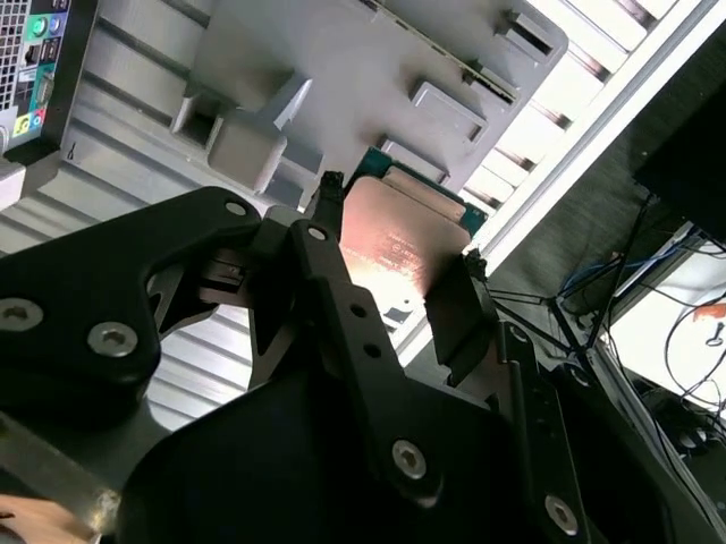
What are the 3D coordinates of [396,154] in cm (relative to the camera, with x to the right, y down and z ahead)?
(2.7, -8.6, 33.8)

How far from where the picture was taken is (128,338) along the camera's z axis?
0.064 metres

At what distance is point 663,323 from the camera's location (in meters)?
1.332

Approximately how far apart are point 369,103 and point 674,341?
1.460 metres

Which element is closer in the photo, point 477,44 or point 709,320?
point 477,44

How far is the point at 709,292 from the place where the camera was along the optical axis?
4.157 ft

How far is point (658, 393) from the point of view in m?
1.586

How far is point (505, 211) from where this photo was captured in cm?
37.8

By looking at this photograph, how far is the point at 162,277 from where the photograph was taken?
85mm

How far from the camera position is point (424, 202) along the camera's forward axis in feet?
0.459

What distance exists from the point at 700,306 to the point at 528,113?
1.311 metres

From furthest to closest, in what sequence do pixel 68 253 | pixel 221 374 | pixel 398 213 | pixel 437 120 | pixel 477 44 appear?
pixel 221 374 > pixel 437 120 > pixel 477 44 > pixel 398 213 > pixel 68 253

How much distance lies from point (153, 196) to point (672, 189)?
1.193 meters

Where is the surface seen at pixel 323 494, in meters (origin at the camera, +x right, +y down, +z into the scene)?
(-0.005, 0.030, 0.060)

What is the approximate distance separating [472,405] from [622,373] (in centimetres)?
121.2

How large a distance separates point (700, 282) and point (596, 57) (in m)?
1.235

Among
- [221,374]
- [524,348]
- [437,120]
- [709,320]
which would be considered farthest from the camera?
[709,320]

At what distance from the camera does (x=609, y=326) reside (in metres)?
1.341

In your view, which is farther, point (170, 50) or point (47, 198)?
point (47, 198)

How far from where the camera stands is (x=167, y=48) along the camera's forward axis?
1.039 feet

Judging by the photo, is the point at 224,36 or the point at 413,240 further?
the point at 224,36

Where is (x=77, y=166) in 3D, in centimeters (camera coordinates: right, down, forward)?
(-23.2, -8.5, 36.6)

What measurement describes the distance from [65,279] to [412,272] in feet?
0.343
